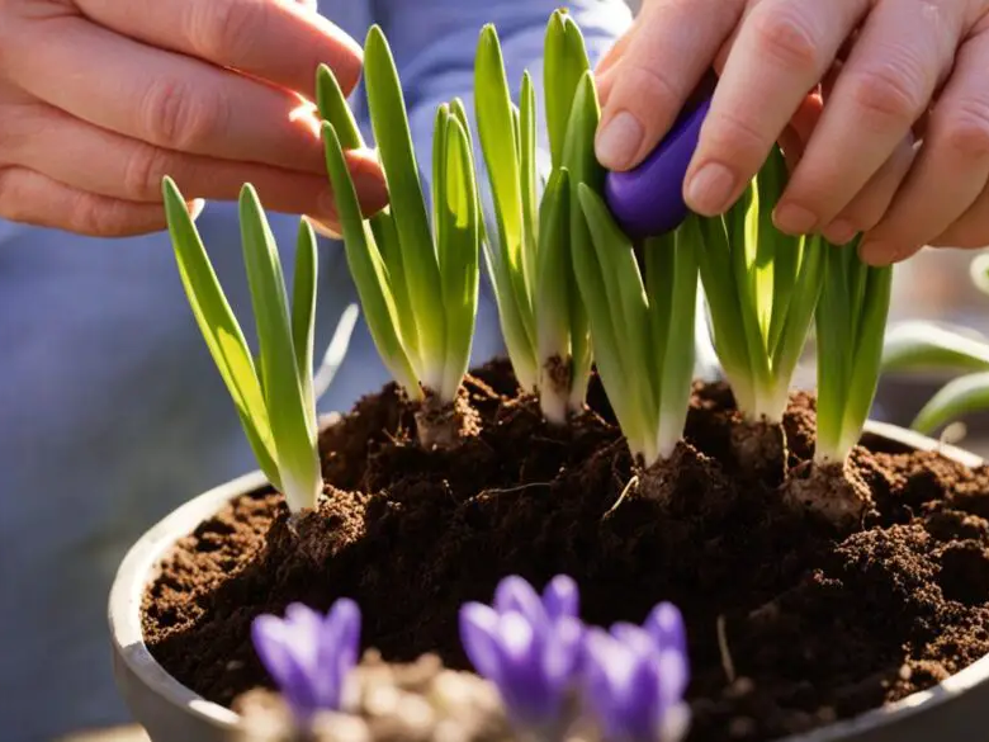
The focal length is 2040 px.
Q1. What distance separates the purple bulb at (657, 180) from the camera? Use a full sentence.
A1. Seen from the camera, the purple bulb at (657, 180) lies at a depth of 473 mm.

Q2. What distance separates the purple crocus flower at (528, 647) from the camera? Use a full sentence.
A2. Seen from the camera, the purple crocus flower at (528, 647) lies at a depth of 368 mm.

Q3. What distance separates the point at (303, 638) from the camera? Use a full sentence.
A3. Seen from the camera, the point at (303, 638) lies at a depth of 380 mm.

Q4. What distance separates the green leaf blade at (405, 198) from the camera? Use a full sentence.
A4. Seen from the camera, the green leaf blade at (405, 198) lies at a depth of 506 mm.

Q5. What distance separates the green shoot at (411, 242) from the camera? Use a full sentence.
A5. Seen from the camera, the green shoot at (411, 242) lies at a depth of 511 mm.

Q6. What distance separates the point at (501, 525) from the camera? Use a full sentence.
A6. Seen from the camera, the point at (501, 525) lies at a depth of 480 mm.

